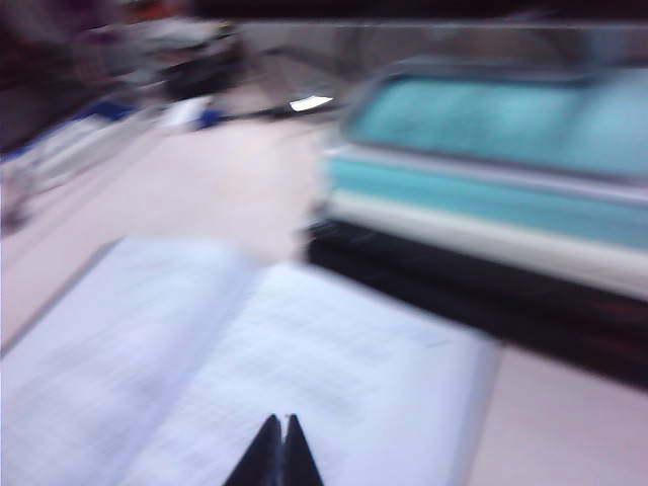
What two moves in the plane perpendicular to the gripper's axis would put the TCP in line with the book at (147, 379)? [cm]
Left by 13.1 cm / down by 18.7 cm

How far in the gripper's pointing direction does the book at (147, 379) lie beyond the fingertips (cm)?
~17.6 cm

